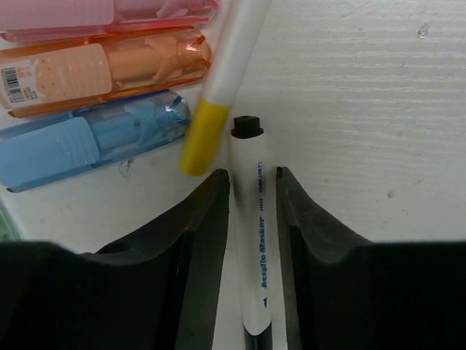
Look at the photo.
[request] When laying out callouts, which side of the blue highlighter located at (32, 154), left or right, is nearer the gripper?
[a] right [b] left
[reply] a
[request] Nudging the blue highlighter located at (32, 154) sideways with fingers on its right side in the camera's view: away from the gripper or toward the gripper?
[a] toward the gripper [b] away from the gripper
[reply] b
